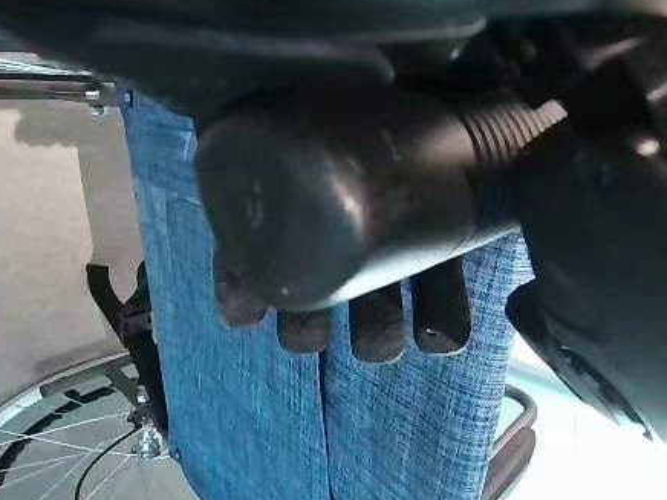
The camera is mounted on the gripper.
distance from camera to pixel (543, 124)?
7.9 cm

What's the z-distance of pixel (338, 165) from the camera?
6.3 cm

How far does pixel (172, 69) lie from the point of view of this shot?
6.2 cm

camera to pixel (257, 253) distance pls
7.4 cm

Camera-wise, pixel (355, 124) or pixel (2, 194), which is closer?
Pixel (355, 124)

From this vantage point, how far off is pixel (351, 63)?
6.4 cm

